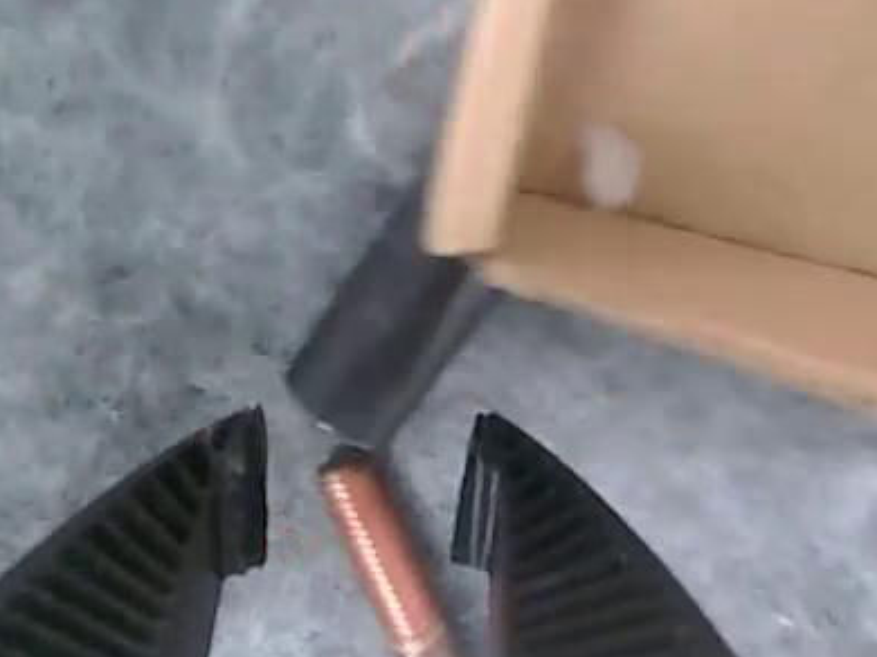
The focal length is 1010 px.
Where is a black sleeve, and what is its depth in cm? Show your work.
Pixel: (385, 334)
Edges: (342, 282), (445, 366)
Size in the image = sqrt((445 - 342)^2 + (366 - 282)^2) = 133 px
Physical size ≈ 1.9 cm
Distance = focal length * physical size / size in the image = 1010 * 1.9 / 133 = 14.4 cm
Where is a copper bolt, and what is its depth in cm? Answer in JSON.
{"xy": [396, 608], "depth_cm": 15.8}
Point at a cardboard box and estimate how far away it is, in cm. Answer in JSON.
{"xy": [486, 39], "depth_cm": 9.9}
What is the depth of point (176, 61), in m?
0.148
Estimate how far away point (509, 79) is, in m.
0.100
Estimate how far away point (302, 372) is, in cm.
15.1
